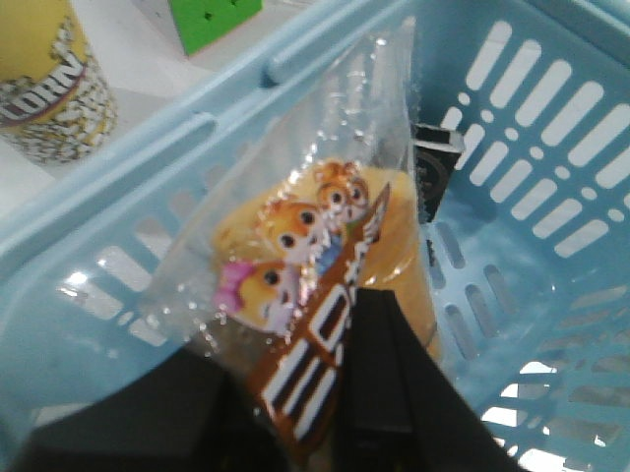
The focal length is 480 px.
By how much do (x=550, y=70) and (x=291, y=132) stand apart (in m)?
0.185

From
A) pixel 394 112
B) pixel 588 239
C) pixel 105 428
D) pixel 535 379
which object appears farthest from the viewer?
pixel 588 239

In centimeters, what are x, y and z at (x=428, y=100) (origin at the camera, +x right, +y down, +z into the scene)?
(7.6, -7.7, 32.8)

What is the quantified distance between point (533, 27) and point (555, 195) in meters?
0.110

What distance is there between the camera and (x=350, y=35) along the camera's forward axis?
234 millimetres

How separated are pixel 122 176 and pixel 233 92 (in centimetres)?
5.8

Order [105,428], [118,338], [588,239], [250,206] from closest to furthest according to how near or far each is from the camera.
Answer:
[105,428]
[250,206]
[118,338]
[588,239]

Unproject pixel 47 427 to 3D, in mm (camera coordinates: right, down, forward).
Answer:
(-35, 28, 64)

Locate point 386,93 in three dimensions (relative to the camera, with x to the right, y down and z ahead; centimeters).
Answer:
(2.0, -3.5, 13.9)

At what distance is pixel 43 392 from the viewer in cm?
19.1

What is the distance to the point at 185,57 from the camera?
43.9 cm

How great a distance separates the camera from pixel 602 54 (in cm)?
22.9

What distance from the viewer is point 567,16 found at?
230mm

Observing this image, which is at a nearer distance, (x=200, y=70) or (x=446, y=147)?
(x=446, y=147)

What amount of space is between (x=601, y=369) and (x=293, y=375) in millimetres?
224

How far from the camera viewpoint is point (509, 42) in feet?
0.861

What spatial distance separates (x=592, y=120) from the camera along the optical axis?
25.5 cm

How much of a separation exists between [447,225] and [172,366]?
31.1cm

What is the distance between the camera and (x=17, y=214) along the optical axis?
175 mm

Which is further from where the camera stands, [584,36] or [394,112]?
[584,36]

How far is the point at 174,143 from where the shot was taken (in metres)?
0.194

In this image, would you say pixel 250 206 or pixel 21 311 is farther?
pixel 21 311

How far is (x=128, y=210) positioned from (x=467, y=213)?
0.259 m
